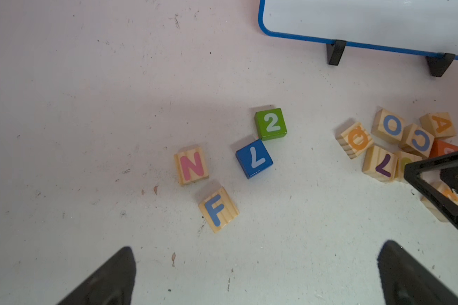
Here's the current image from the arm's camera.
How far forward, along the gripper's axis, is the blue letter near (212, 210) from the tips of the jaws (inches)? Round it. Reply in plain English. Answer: About 4 inches.
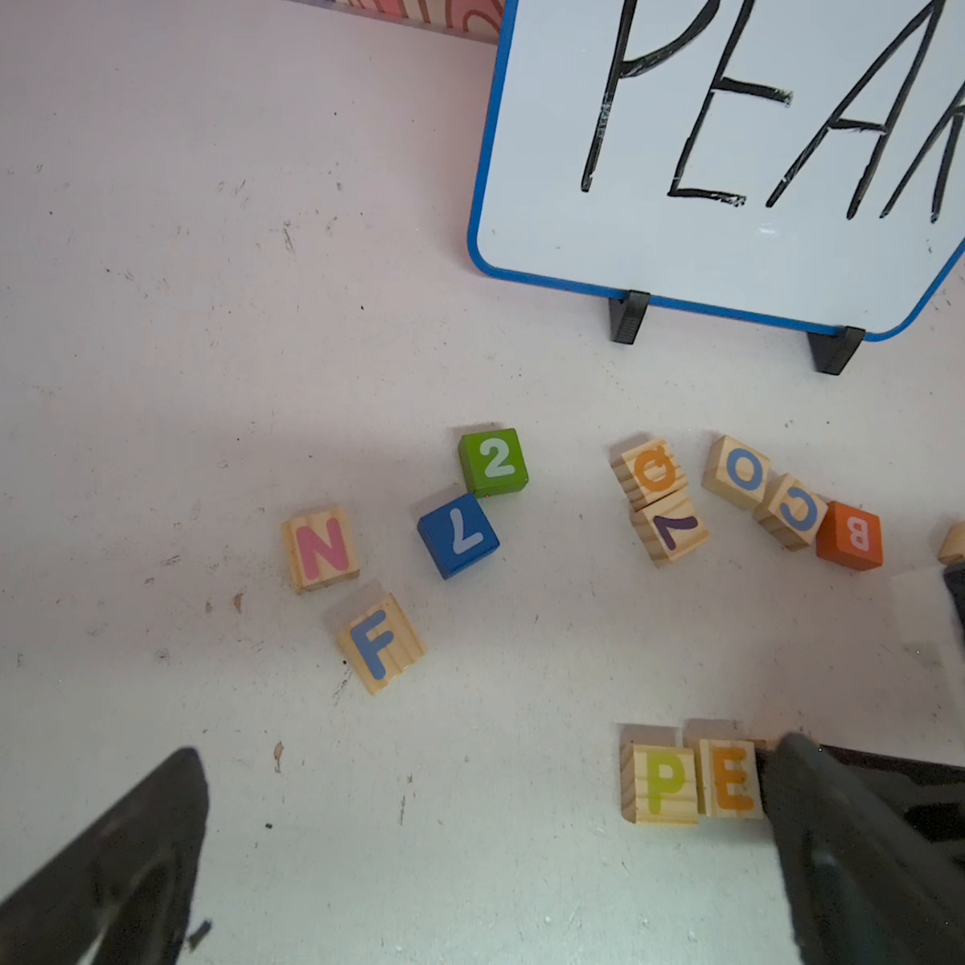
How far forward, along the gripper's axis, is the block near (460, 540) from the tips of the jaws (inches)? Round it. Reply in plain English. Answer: About 6 inches.
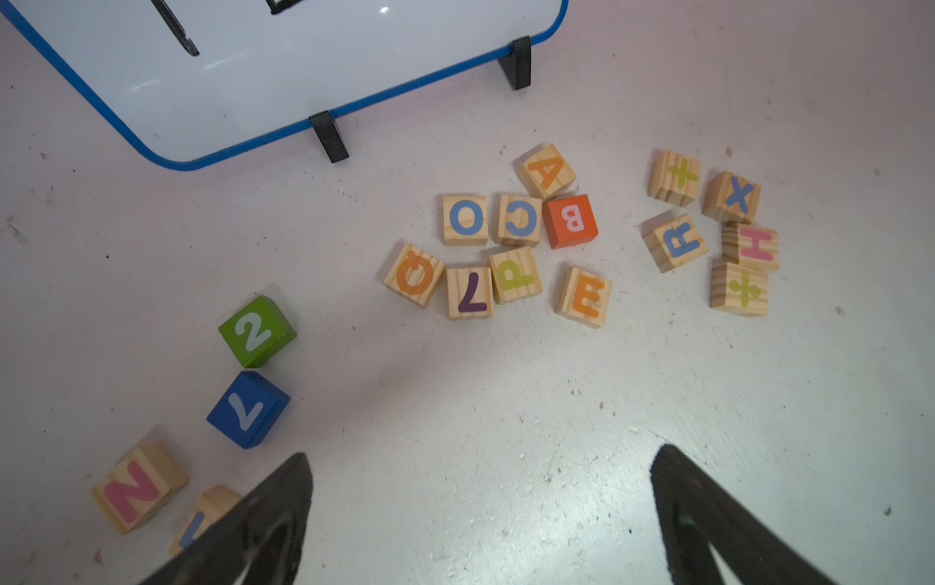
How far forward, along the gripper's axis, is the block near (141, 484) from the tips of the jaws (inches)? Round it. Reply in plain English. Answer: About 2 inches.
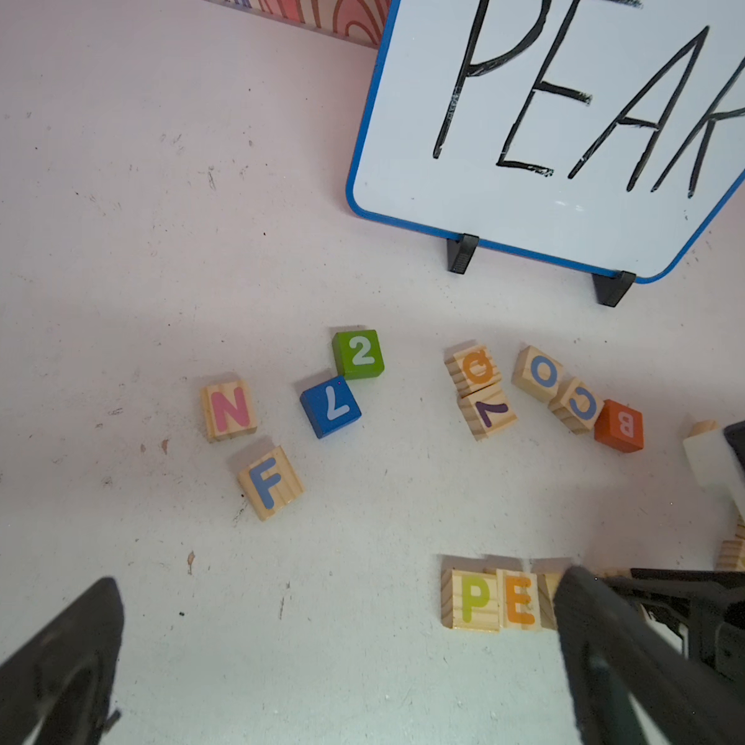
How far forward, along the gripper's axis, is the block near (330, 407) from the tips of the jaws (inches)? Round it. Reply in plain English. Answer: About 6 inches.
